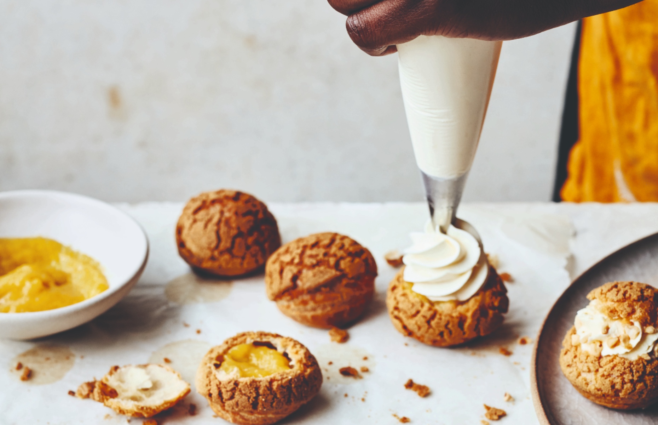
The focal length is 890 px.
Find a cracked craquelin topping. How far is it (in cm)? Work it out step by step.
Pixel: (322, 278)
Opposite edges: (265, 280), (375, 276)
Apparent span = √((375 - 265)² + (280 - 276)²) = 110 px
Actual span ≈ 6.7 cm
Distance from the camera = focal length × actual span / apparent span = 890 × 6.7 / 110 = 54.2 cm
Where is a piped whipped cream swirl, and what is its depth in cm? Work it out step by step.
Pixel: (445, 264)
Opposite edges: (404, 255), (487, 274)
Apparent span = √((487 - 404)² + (274 - 255)²) = 85 px
Actual span ≈ 5.0 cm
Distance from the camera = focal length × actual span / apparent span = 890 × 5.0 / 85 = 52.4 cm
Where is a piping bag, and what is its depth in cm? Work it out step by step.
Pixel: (446, 113)
Opposite edges: (441, 231), (449, 39)
Apparent span = √((449 - 441)² + (231 - 39)²) = 192 px
Actual span ≈ 9.8 cm
Distance from the camera = focal length × actual span / apparent span = 890 × 9.8 / 192 = 45.4 cm
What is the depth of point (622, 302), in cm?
45.6
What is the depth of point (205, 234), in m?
0.58
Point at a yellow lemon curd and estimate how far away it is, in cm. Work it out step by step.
Pixel: (254, 361)
Opposite edges: (222, 361), (289, 362)
Apparent span = √((289 - 222)² + (362 - 361)²) = 67 px
Actual span ≈ 3.7 cm
Distance from the camera = focal length × actual span / apparent span = 890 × 3.7 / 67 = 49.1 cm
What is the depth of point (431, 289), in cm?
51.7
